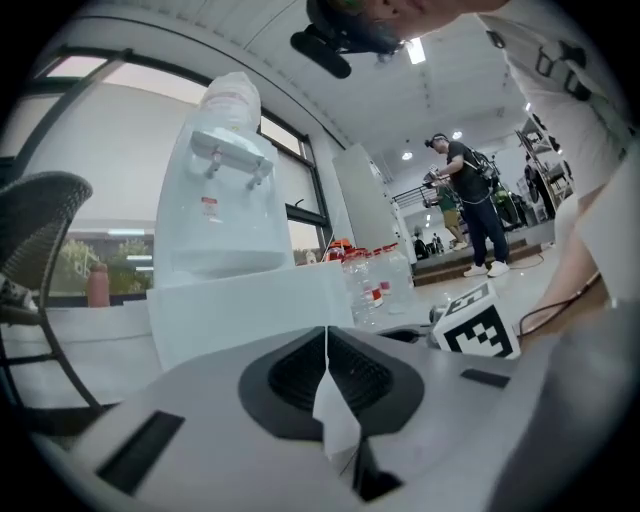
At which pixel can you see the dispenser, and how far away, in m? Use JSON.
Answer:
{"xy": [225, 191], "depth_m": 0.304}

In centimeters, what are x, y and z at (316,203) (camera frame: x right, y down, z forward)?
(-8.9, -63.7, 181.2)

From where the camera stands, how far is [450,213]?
233.6cm

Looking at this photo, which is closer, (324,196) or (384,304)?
(384,304)

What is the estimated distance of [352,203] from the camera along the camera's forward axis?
5.338 ft

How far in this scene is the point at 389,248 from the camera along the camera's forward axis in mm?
1137

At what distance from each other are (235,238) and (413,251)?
2606mm

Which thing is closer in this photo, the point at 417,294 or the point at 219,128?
the point at 219,128

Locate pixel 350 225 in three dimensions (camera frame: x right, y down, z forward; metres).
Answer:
(0.296, -0.325, 1.637)

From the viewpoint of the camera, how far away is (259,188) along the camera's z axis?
0.389 metres

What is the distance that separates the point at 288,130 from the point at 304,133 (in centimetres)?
30.5

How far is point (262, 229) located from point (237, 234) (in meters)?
0.071

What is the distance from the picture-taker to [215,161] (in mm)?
247

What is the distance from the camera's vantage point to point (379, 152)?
8.815 ft

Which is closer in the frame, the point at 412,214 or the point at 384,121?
the point at 384,121

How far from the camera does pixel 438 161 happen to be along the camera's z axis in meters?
4.465

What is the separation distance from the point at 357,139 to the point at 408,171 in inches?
174.57

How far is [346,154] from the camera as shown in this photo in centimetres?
167.0
